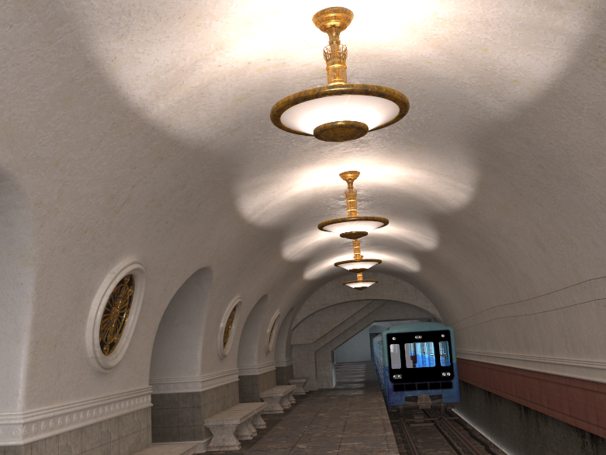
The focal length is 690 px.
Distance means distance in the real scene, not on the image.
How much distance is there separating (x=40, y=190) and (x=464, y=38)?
3364 mm

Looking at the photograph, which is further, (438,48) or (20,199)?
(438,48)

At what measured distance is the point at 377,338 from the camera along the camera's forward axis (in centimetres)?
3129

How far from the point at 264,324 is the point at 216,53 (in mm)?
13169

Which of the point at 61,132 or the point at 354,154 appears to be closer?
the point at 61,132

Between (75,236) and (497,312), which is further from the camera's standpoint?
(497,312)

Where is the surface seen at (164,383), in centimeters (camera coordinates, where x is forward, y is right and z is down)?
(1144, -230, 260)

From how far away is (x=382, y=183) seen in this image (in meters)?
10.5

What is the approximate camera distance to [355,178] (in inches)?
386

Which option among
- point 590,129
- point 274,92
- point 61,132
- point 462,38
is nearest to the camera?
point 61,132

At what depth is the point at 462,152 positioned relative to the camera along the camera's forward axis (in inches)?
313

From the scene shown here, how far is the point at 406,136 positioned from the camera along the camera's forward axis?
7989 mm

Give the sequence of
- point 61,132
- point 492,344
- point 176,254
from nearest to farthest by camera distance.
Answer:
1. point 61,132
2. point 176,254
3. point 492,344

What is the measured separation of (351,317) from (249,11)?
2125cm

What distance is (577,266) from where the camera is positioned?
321 inches

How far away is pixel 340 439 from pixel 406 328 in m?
9.43

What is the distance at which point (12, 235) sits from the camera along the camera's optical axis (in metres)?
5.19

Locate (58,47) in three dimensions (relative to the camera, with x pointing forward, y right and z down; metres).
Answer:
(4.08, -1.45, -1.07)

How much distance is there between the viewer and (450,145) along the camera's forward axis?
7892 mm

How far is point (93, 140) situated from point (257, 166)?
3.22m

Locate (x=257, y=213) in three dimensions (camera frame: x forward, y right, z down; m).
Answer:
(10.21, -0.67, -0.21)

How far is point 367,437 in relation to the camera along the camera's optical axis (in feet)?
38.9

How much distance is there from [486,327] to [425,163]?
779 cm
